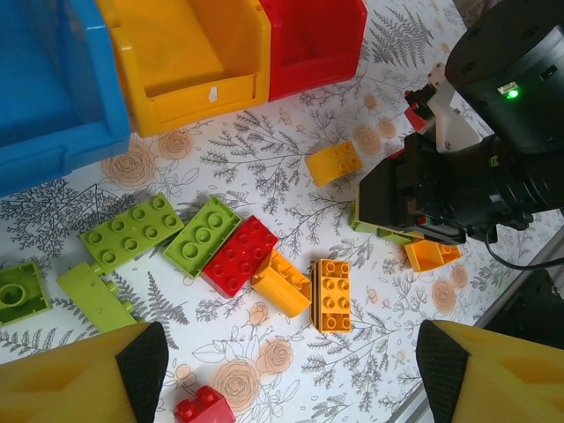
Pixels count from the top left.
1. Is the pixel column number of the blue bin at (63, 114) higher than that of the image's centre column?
no
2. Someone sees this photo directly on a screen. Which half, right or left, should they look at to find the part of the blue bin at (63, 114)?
left
